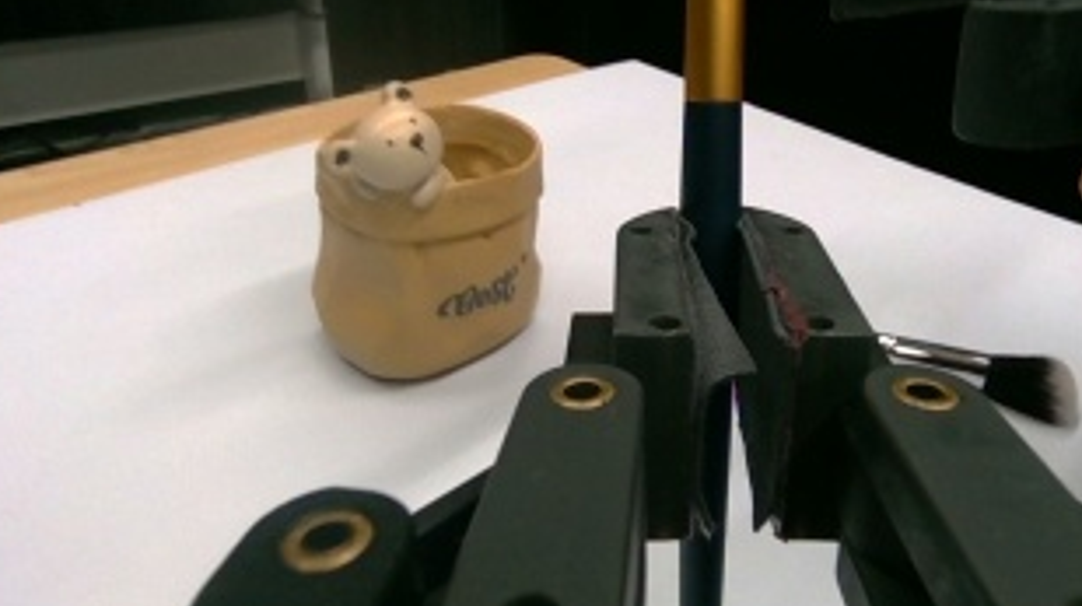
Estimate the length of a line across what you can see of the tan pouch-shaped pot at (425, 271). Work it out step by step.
Real size ≈ 7.2 cm
Edges: (325, 238), (535, 244)
Size in pixels = sqrt((535 - 325)^2 + (244 - 238)^2) = 210 px
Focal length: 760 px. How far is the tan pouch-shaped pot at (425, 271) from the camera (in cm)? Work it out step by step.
Depth = focal length * real size / size in pixels = 760 * 7.2 / 210 = 26.1 cm
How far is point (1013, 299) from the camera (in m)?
0.362
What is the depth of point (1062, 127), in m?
0.135
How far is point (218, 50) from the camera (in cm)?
160.3
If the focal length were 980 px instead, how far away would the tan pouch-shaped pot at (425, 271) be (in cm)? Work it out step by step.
Depth = focal length * real size / size in pixels = 980 * 7.2 / 210 = 33.6 cm
